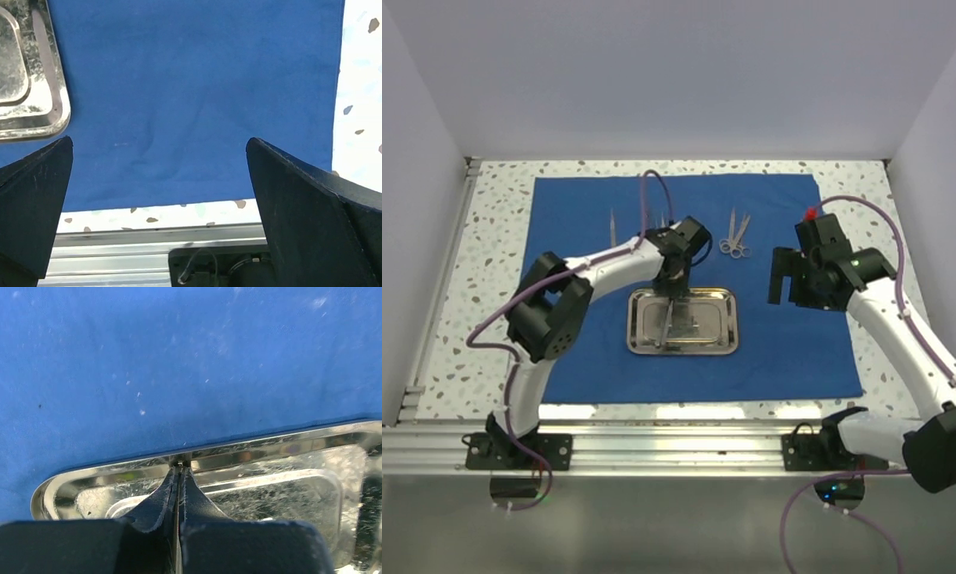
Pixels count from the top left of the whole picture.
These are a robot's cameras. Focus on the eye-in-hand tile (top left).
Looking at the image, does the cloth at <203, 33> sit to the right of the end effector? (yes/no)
Yes.
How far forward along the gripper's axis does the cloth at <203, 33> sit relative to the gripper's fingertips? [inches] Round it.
5
